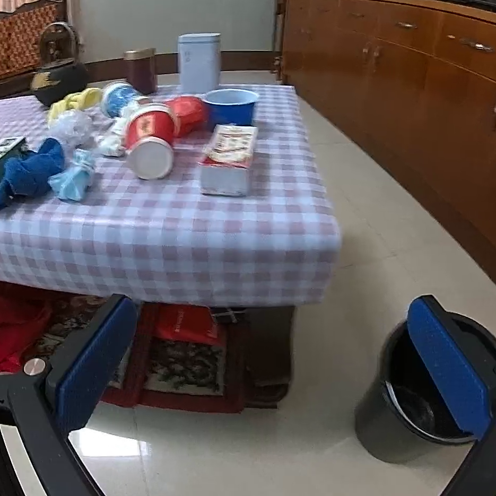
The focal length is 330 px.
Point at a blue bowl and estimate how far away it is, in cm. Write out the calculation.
Pixel: (231, 106)
Edge pixels: (207, 109), (254, 106)
Size in pixels = √((254 − 207)² + (109 − 106)²) = 47 px
Real size ≈ 6.7 cm
Distance from the camera = focal length × real size ÷ size in pixels = 330 × 6.7 ÷ 47 = 47.0 cm
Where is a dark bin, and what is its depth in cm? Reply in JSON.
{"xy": [401, 415], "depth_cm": 33.0}
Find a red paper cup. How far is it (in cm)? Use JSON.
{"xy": [151, 130], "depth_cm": 34.1}
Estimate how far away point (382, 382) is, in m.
0.38
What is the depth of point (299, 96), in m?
2.16
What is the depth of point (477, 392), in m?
0.06
